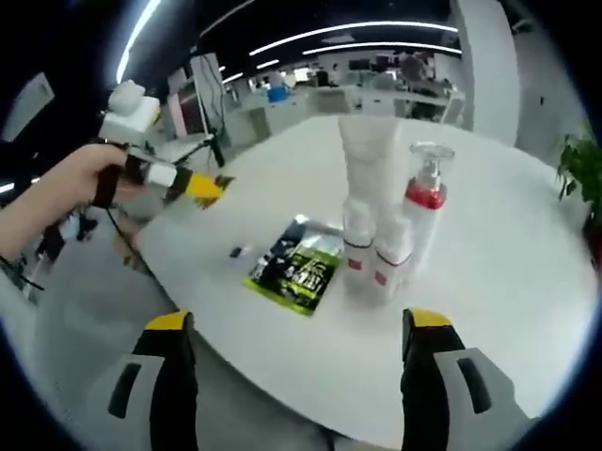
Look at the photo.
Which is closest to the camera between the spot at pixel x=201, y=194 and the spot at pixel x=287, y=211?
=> The spot at pixel x=201, y=194.
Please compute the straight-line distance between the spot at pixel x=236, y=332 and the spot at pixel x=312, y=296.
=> 10.9 centimetres.
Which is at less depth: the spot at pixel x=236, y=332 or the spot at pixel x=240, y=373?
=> The spot at pixel x=240, y=373.
